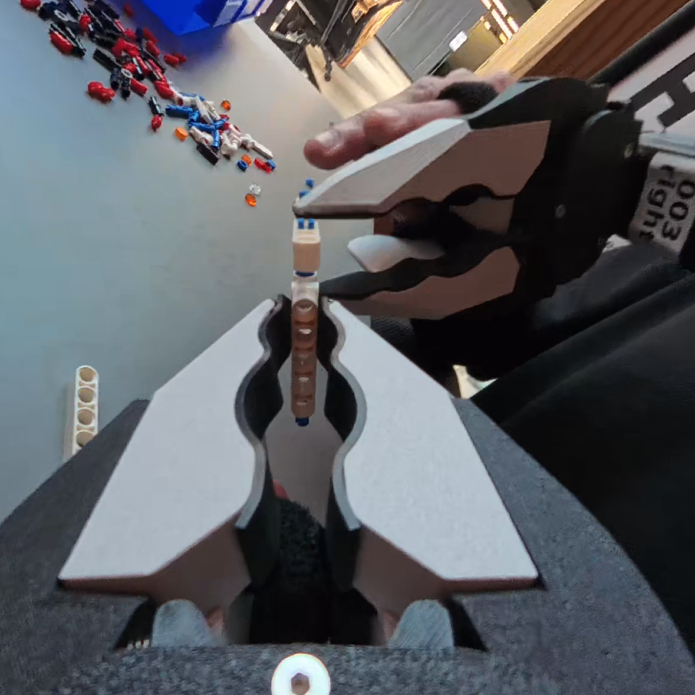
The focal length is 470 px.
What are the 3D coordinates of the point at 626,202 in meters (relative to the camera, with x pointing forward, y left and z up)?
(0.227, -0.123, 0.065)

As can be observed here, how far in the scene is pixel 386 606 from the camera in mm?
74

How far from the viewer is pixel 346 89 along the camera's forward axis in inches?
169.88

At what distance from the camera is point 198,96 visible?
33.3 centimetres

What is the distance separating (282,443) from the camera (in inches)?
8.54

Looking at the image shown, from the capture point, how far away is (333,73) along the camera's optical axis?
4.396m

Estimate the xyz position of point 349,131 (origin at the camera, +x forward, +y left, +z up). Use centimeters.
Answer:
(19.1, 0.1, 8.6)

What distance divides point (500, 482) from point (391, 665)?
37mm

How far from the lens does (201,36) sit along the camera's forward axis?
0.423m

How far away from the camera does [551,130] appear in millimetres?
187

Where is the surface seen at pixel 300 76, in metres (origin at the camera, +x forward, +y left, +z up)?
(0.600, 0.065, 0.342)

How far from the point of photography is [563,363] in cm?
33.9

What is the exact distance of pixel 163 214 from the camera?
242 millimetres
